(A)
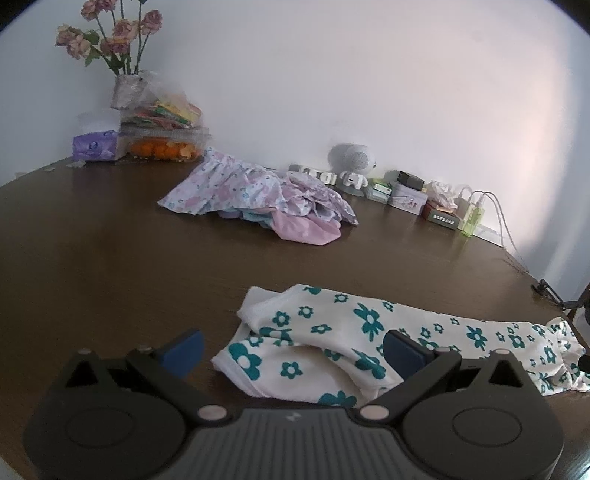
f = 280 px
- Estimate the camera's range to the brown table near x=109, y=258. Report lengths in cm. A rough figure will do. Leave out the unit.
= 25
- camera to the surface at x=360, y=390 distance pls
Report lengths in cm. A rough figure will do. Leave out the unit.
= 16
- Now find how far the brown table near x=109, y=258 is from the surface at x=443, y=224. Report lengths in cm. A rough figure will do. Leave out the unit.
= 74
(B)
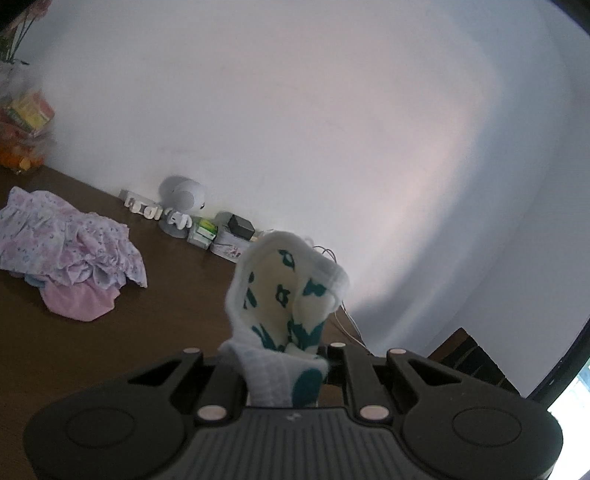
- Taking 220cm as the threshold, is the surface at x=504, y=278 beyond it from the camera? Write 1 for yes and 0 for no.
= 0
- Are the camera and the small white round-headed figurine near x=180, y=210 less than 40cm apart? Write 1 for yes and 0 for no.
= 0
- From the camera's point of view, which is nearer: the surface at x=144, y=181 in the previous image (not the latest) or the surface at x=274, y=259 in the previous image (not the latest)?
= surface at x=274, y=259 in the previous image (not the latest)
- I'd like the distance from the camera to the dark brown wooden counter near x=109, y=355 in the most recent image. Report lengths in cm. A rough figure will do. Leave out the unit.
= 26
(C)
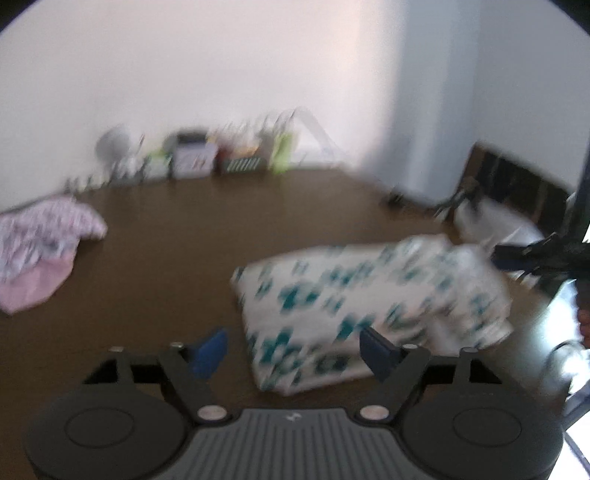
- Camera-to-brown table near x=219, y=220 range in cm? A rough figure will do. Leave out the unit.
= 39
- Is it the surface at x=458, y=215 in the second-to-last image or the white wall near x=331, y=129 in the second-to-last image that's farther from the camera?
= surface at x=458, y=215 in the second-to-last image
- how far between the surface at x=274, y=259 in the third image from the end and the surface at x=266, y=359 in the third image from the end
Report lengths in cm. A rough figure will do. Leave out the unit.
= 16
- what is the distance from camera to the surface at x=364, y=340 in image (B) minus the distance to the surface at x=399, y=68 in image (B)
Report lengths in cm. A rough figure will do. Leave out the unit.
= 43
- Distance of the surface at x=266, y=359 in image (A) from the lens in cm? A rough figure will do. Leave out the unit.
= 17
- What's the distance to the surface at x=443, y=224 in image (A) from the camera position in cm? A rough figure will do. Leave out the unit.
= 68
